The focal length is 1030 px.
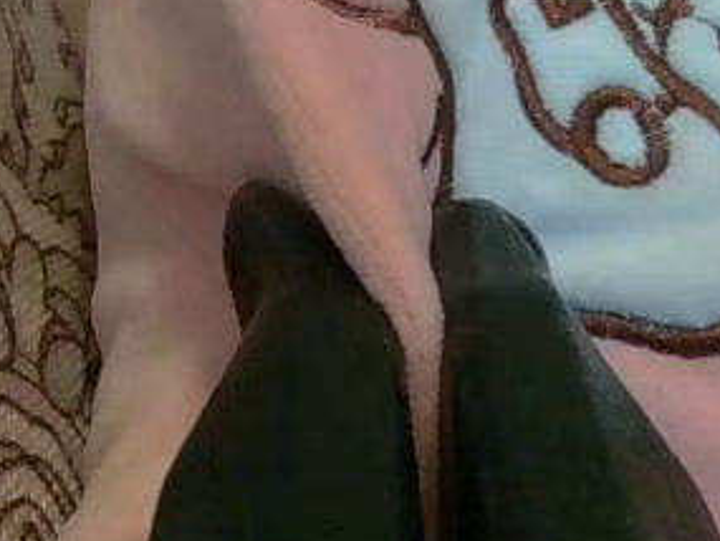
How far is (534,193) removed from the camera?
0.345 feet

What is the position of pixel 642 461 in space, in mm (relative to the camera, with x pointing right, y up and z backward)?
(18, -12, -67)

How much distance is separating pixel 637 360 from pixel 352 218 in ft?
0.120

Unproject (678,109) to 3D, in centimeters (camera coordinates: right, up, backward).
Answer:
(3.4, 1.7, -11.0)

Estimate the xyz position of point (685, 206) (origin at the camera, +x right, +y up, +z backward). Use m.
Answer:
(0.034, 0.007, -0.108)

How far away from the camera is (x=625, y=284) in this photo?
0.105 metres

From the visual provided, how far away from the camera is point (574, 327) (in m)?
0.075

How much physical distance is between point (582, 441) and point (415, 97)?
0.043m

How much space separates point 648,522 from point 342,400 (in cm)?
1.9

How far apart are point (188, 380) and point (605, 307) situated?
0.042 m

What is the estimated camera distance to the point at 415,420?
0.075 meters

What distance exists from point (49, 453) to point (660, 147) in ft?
0.280

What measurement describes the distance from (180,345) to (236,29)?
0.114ft

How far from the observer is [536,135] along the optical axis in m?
0.106

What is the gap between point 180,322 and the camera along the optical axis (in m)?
0.111

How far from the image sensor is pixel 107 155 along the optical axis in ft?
0.409

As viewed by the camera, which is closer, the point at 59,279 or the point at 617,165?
the point at 617,165

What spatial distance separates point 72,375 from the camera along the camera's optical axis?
142 mm

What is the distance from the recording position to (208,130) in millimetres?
103
